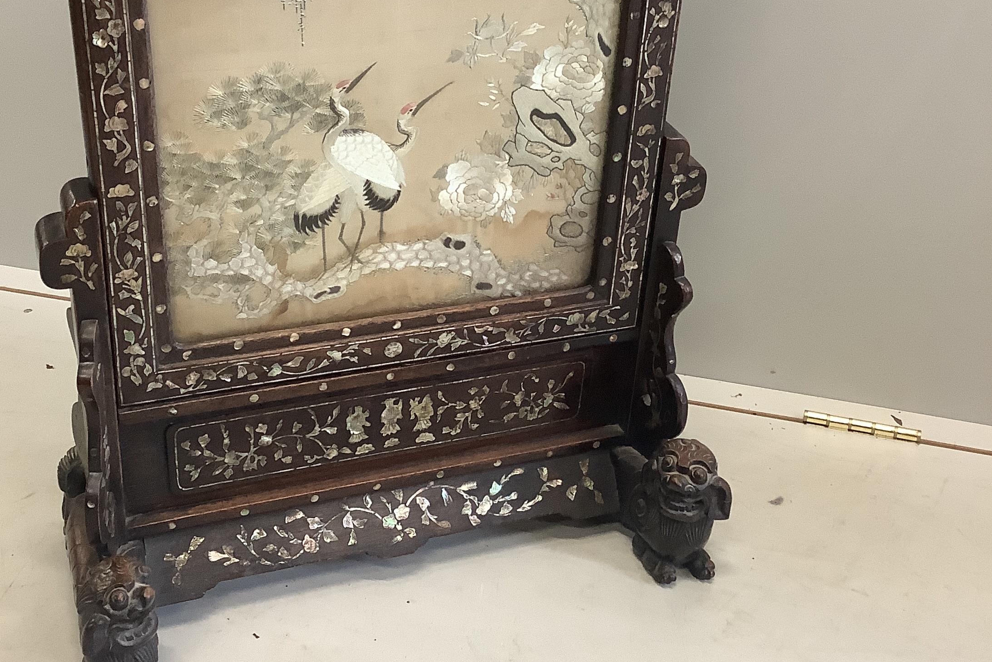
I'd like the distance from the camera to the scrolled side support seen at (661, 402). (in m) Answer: About 1.54 meters from the camera.
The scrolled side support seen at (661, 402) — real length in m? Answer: Approximately 0.42 meters.
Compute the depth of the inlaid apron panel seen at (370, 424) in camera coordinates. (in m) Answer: Somewhere near 1.50 meters.
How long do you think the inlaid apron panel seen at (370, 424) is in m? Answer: I make the inlaid apron panel seen at (370, 424) about 0.37 meters.
